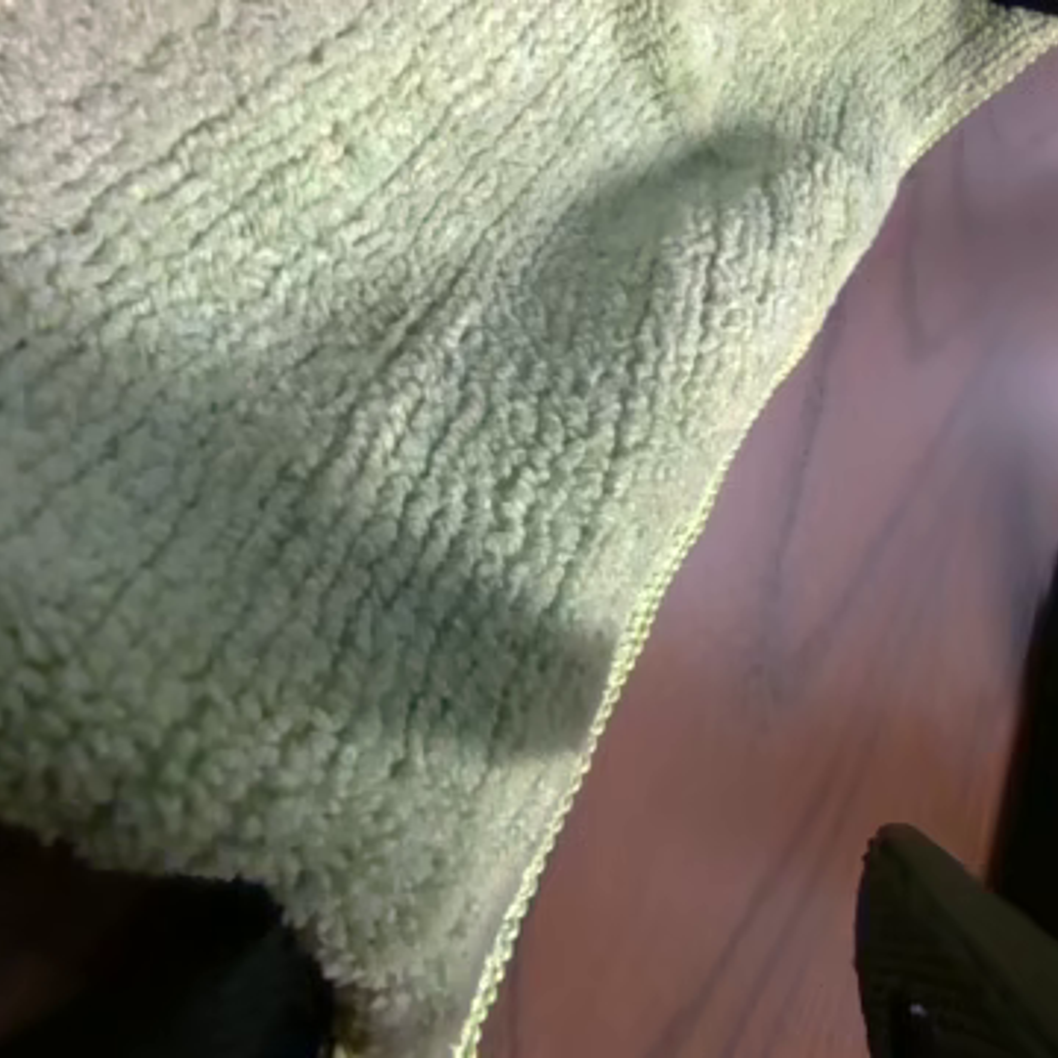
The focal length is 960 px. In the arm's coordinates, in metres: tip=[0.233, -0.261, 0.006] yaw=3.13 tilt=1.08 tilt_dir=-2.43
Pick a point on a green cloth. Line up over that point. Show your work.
Green cloth: pixel (230, 333)
Going straight down, the gripper lands at: (495, 855)
Error right in the image ≈ -0.035 m
Error up in the image ≈ 0.048 m
Image right, in the arm's axes = (cos(yaw), sin(yaw)) = (cos(3.13), sin(3.13)) = (-1.000, 0.012)
Image up, in the arm's axes = (-sin(yaw), cos(yaw)) = (-0.012, -1.000)
Move = error right × image right + error up × image up = -0.035 × (-1.000, 0.012) + 0.048 × (-0.012, -1.000) = (0.034, -0.048) m
Goal = tip + move = (0.233, -0.261) + (0.034, -0.048) = (0.267, -0.309) m
Distance to move = √(0.034² + (-0.048)²) = 0.059 m
Lined up already (within 0.02 m)? 0.059 ≥ 0.02, so no
